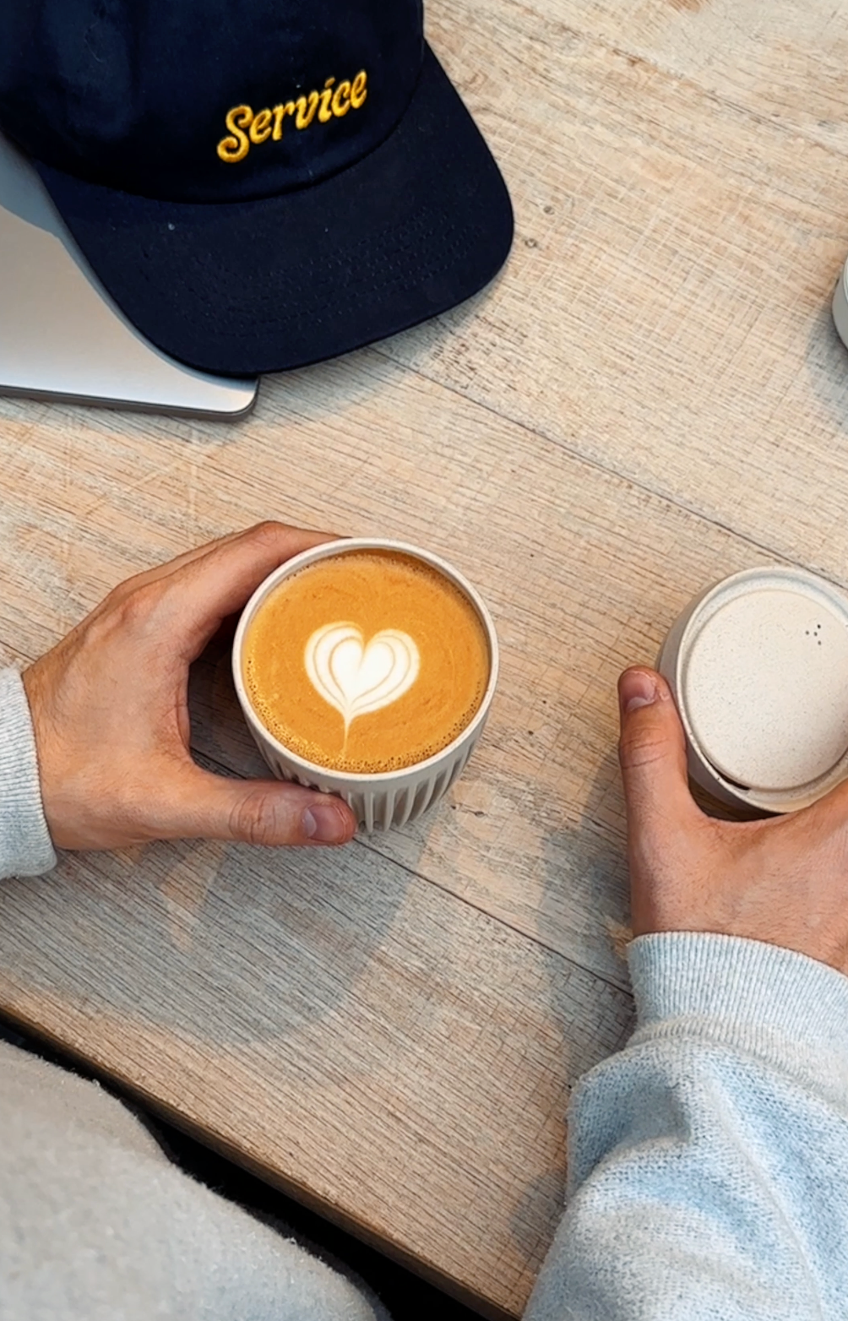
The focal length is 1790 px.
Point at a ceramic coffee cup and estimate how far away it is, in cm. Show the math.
Pixel: (378, 786)
Edges: (339, 540), (391, 826)
Size in the image = sqrt((391 - 339)**2 + (826 - 540)**2) = 291 px
True size ~ 9.6 cm
Depth = focal length * true size / size in the image = 1790 * 9.6 / 291 = 59.1 cm
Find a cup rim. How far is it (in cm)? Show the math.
Pixel: (348, 550)
Edges: (334, 539), (395, 780)
Size in the image = sqrt((395 - 334)**2 + (780 - 539)**2) = 249 px
True size ~ 8.3 cm
Depth = focal length * true size / size in the image = 1790 * 8.3 / 249 = 59.7 cm
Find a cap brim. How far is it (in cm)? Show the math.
Pixel: (306, 247)
Edges: (111, 290), (508, 203)
Size in the image = sqrt((508 - 111)**2 + (290 - 203)**2) = 406 px
True size ~ 15.7 cm
Depth = focal length * true size / size in the image = 1790 * 15.7 / 406 = 69.2 cm
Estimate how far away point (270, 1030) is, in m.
0.63
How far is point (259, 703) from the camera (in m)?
0.59
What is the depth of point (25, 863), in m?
0.63
